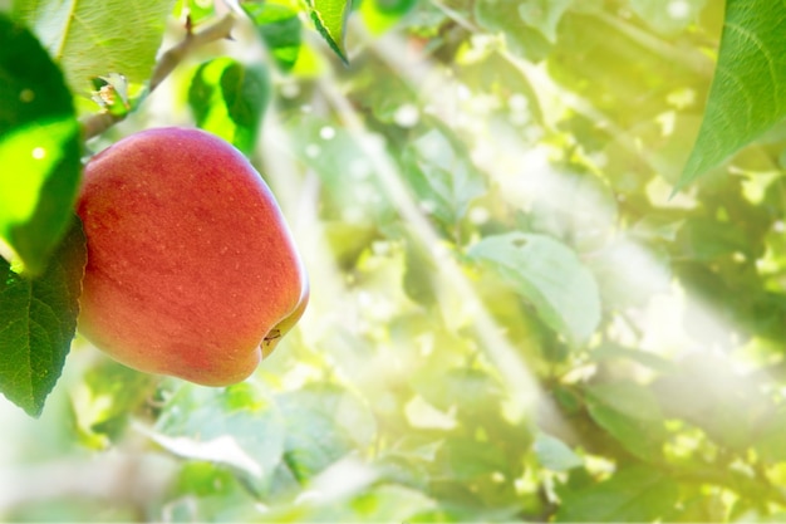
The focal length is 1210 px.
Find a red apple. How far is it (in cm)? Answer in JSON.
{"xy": [185, 259], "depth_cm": 35.5}
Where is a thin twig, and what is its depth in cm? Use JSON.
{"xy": [163, 69], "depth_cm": 40.7}
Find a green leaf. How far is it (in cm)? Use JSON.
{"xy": [546, 279], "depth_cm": 50.2}
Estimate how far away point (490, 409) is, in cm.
61.2
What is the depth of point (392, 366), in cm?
62.5
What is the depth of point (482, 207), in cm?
63.6
